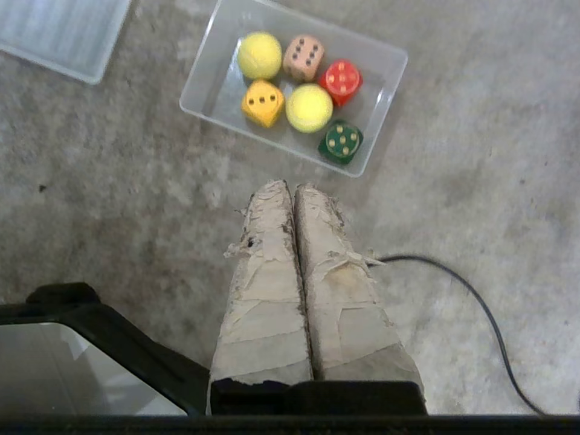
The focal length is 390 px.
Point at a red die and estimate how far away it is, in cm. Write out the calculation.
Position in the image: (341, 80)
Edges: (329, 93), (355, 66)
Size in pixels = √((355 − 329)² + (93 − 66)²) = 37 px
Actual size ≈ 5.1 cm
Distance from the camera = focal length × actual size / size in pixels = 390 × 5.1 / 37 = 53.8 cm
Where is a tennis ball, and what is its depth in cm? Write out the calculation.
Position in the image: (260, 46)
Edges: (259, 32), (259, 78)
Size in pixels = 78 − 32 = 46 px
Actual size ≈ 6.1 cm
Distance from the camera = focal length × actual size / size in pixels = 390 × 6.1 / 46 = 51.7 cm
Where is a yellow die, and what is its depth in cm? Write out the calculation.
Position in the image: (260, 104)
Edges: (254, 121), (272, 84)
Size in pixels = √((272 − 254)² + (121 − 84)²) = 41 px
Actual size ≈ 5.5 cm
Distance from the camera = focal length × actual size / size in pixels = 390 × 5.5 / 41 = 52.3 cm
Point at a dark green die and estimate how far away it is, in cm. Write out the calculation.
Position in the image: (338, 147)
Edges: (330, 160), (351, 124)
Size in pixels = √((351 − 330)² + (160 − 124)²) = 42 px
Actual size ≈ 5.6 cm
Distance from the camera = focal length × actual size / size in pixels = 390 × 5.6 / 42 = 52.0 cm
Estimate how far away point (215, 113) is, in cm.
59.1
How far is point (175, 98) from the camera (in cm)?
59.7
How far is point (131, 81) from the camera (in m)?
0.601
